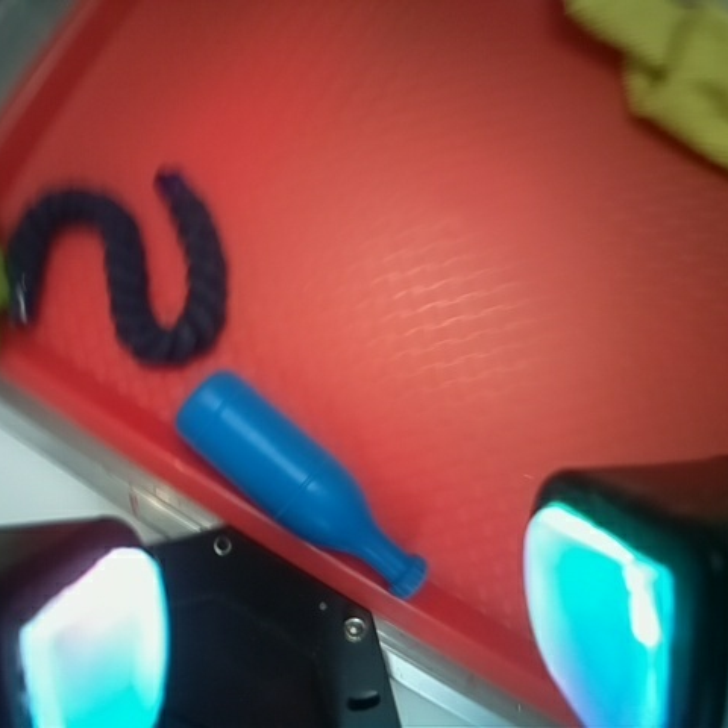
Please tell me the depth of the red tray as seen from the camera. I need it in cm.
20.3 cm
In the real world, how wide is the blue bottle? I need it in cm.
3.0 cm
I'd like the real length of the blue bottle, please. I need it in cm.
10.4 cm
